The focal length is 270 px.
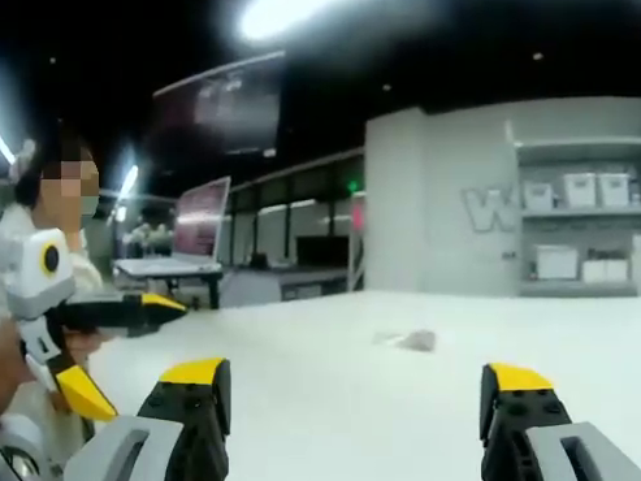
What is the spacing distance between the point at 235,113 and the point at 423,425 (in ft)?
2.708

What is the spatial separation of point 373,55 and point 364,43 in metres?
0.193

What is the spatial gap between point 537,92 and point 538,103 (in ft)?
0.430

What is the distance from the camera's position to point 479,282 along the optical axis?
2466mm

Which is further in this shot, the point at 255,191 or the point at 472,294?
the point at 255,191

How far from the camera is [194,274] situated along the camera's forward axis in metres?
0.666

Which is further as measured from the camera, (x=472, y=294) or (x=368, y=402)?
(x=472, y=294)

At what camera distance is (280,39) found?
2074mm

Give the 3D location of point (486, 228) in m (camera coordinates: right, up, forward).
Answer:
(1.696, 0.126, 2.455)

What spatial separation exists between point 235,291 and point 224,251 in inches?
115.03

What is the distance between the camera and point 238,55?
2.273 m

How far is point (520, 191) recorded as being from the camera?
206.8 cm

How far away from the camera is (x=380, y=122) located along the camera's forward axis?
306.3cm

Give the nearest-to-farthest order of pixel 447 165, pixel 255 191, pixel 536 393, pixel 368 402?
pixel 536 393 → pixel 368 402 → pixel 447 165 → pixel 255 191

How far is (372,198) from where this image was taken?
3050 mm

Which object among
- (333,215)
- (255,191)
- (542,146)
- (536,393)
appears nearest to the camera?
(536,393)

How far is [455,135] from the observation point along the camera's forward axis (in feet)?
8.861

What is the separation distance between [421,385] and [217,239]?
59.4cm

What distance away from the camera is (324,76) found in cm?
266.5

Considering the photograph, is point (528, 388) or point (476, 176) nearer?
point (528, 388)

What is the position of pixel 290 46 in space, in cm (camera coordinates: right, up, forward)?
(-34.1, 187.0, 217.3)

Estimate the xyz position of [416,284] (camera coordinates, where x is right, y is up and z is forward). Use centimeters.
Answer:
(97.9, -45.1, 267.6)

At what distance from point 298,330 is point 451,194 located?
2670mm
